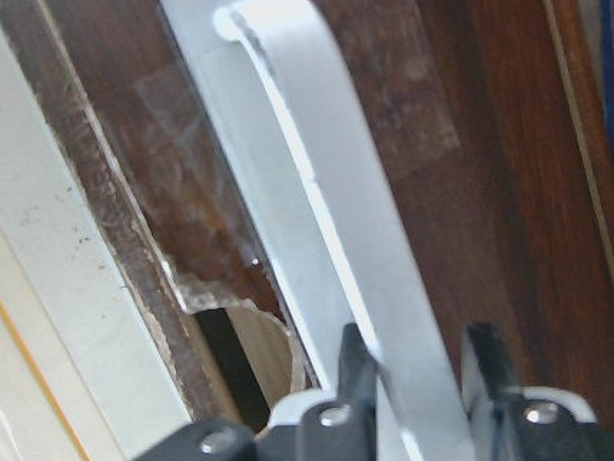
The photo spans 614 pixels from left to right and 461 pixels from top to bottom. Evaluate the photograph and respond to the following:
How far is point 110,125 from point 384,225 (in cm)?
13.0

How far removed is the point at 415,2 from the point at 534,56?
5.7cm

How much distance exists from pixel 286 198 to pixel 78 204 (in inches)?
4.46

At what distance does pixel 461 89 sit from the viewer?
258 mm

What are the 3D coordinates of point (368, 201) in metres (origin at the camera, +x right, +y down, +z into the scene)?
(0.012, -0.006, 0.127)

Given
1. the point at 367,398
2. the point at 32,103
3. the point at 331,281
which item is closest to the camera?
the point at 367,398

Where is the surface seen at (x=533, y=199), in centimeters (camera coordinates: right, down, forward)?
(9.6, -1.3, 27.8)

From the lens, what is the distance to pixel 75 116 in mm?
223

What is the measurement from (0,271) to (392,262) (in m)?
0.158

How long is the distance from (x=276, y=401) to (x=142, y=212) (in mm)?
94

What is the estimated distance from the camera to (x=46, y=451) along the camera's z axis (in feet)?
0.835

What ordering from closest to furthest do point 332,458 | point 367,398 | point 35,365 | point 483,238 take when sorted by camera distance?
point 332,458 < point 367,398 < point 35,365 < point 483,238

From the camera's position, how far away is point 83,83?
22.1 centimetres

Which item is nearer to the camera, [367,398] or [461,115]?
[367,398]

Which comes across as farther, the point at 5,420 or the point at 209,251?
the point at 5,420

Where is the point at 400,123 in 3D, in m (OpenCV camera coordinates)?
(0.035, -0.040, 0.248)

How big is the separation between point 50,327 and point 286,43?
165mm

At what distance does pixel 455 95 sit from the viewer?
0.257m

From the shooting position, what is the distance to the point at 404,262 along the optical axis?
13.1 cm

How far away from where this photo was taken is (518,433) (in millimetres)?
104

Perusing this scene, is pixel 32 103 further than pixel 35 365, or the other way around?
pixel 35 365

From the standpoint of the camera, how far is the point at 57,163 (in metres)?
0.230

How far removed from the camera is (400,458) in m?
0.162
